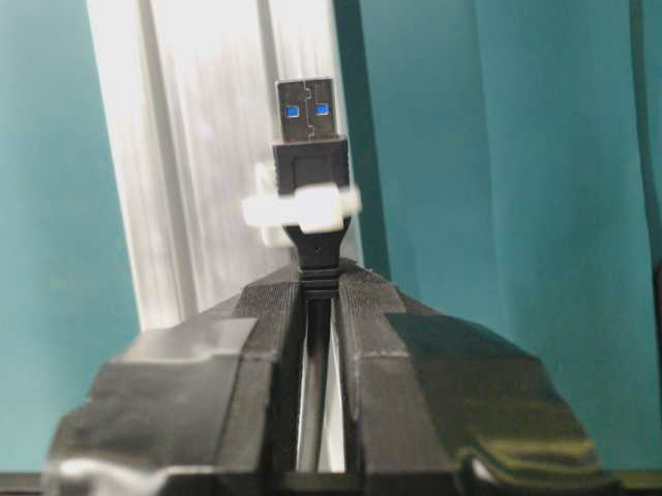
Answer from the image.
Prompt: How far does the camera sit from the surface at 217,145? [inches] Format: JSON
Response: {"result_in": 7.5}

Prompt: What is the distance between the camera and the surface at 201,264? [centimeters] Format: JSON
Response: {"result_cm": 19.4}

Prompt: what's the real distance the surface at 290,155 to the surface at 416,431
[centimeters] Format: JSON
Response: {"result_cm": 7.7}

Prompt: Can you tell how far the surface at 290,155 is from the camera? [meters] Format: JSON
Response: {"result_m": 0.134}

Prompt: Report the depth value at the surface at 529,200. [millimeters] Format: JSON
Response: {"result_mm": 203}

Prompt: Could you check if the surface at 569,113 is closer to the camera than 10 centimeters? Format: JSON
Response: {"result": false}

